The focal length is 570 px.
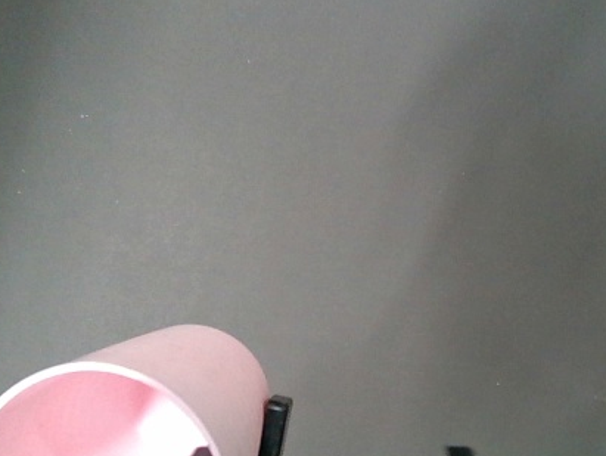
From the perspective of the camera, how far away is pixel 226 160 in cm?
54.7

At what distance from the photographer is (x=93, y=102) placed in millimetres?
542

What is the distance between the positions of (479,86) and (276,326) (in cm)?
30.6

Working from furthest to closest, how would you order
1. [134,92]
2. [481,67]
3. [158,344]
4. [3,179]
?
1. [3,179]
2. [134,92]
3. [481,67]
4. [158,344]

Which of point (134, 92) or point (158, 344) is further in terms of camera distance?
point (134, 92)

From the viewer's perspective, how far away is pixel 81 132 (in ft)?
1.81

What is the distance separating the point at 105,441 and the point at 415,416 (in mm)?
474

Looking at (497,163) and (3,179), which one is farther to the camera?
(3,179)

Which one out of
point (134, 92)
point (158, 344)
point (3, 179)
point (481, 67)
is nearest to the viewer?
point (158, 344)

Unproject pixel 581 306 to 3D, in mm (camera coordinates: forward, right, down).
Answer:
(554, 285, 79)

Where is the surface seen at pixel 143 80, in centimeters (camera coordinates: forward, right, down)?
(53.3, -13.9, -12.9)

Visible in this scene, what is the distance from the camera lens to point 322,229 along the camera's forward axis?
55.7 centimetres

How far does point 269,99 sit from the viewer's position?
0.53 m

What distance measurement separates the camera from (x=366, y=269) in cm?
56.5

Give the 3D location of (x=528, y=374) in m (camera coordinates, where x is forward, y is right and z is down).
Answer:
(0.582, 0.242, 0.157)

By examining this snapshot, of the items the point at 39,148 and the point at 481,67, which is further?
the point at 39,148

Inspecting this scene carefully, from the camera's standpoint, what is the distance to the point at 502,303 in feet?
1.84

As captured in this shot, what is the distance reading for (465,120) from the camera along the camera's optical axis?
0.52m

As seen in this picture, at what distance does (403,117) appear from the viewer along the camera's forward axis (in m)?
0.52

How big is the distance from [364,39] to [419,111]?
0.256 ft

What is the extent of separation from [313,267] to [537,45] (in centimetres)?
28.8

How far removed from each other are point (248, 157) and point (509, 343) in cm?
32.5
